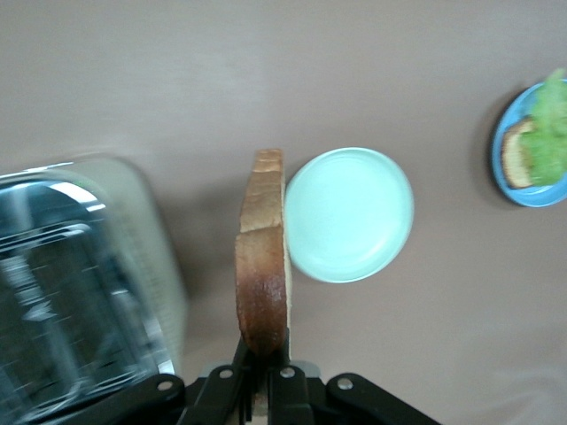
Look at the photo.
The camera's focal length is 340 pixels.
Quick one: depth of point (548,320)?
66 cm
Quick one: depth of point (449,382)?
64 cm
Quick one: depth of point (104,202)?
27 cm
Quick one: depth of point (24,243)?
26 cm
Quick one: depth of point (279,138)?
47 cm
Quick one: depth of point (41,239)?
27 cm
